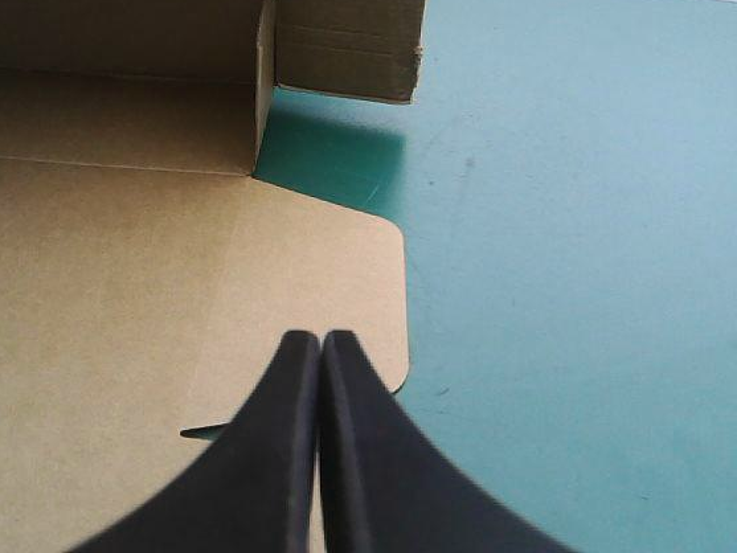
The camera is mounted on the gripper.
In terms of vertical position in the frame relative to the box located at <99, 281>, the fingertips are further down.
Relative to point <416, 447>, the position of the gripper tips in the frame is higher.
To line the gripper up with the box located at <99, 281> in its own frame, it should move 0.112 metres left and 0.085 metres down.
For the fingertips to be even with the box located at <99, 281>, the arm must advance 0.202 metres.
